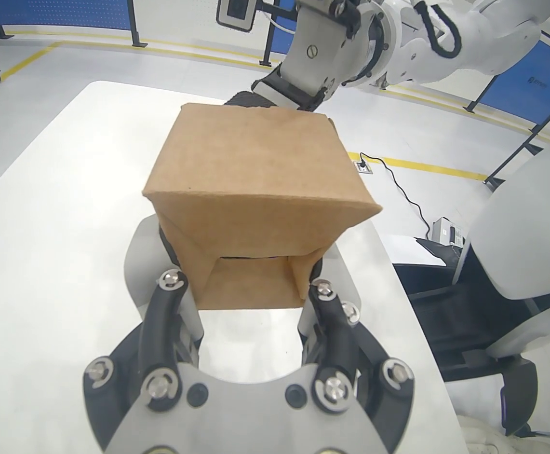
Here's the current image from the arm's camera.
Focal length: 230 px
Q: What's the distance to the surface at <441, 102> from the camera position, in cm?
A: 312.3 centimetres
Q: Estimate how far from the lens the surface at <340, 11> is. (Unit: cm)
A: 14.8 centimetres
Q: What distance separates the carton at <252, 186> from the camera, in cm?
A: 7.4 centimetres
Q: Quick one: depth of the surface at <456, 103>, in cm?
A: 318.2 centimetres
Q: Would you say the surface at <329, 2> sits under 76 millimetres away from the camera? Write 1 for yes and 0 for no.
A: 0
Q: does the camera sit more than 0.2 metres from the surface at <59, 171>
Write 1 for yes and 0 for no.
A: 1
